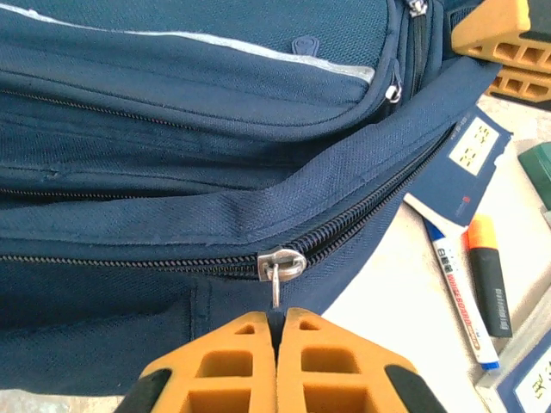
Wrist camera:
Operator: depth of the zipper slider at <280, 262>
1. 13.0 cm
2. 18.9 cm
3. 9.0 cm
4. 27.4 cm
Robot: 3
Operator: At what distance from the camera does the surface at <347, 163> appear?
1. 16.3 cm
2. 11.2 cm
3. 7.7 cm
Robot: 2
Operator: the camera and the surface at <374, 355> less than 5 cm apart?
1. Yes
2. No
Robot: 2
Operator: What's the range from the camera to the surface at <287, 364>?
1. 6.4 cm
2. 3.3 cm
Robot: 1
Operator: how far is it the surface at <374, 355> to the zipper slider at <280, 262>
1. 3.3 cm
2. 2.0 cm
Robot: 1
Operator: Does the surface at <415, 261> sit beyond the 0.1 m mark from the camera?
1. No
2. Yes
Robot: 2
